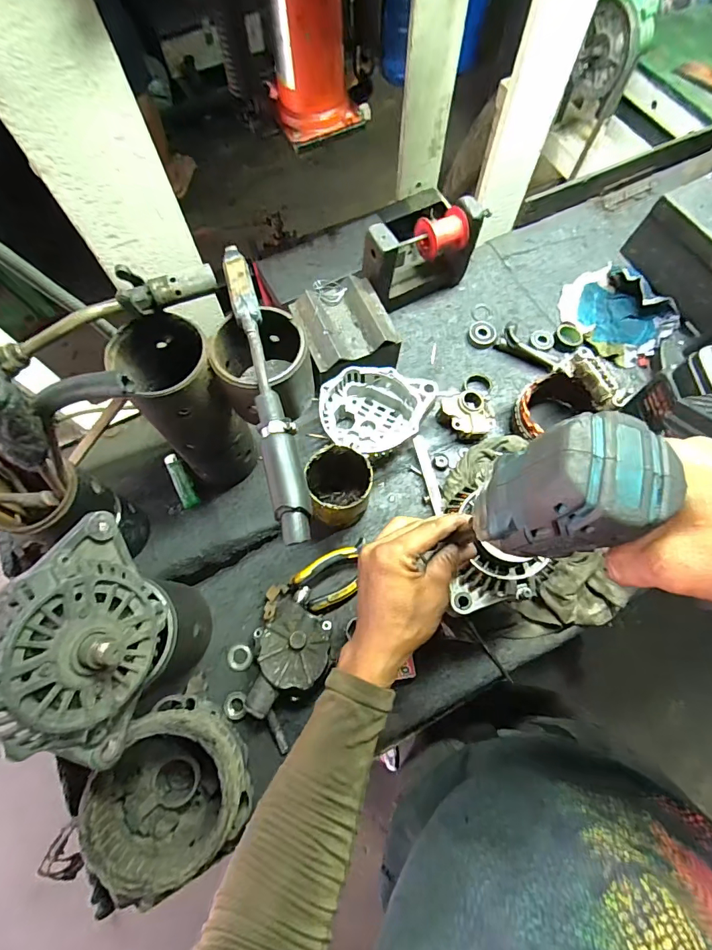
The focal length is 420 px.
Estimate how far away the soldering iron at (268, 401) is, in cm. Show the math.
Opposite edges: (235, 246), (300, 544)
Physical span parallel to the image plane ~ 25.3 cm
Span in the image = sqrt((300 - 235)**2 + (544 - 246)**2) = 305 px
Depth = focal length * physical span / span in the image = 420 * 25.3 / 305 = 34.8 cm
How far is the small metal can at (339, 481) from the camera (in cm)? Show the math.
Opposite edges: (332, 443), (332, 529)
Physical span parallel to the image plane ~ 10.5 cm
Span in the image = 529 - 443 = 86 px
Depth = focal length * physical span / span in the image = 420 * 10.5 / 86 = 51.3 cm
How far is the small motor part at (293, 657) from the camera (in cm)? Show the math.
Opposite edges: (287, 594), (265, 718)
Physical span parallel to the image plane ~ 14.3 cm
Span in the image = sqrt((287 - 265)**2 + (718 - 594)**2) = 126 px
Depth = focal length * physical span / span in the image = 420 * 14.3 / 126 = 47.7 cm
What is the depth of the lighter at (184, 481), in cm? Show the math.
Opposite edges: (170, 453), (193, 508)
Physical span parallel to the image plane ~ 7.9 cm
Span in the image = sqrt((193 - 170)**2 + (508 - 453)**2) = 60 px
Depth = focal length * physical span / span in the image = 420 * 7.9 / 60 = 55.3 cm
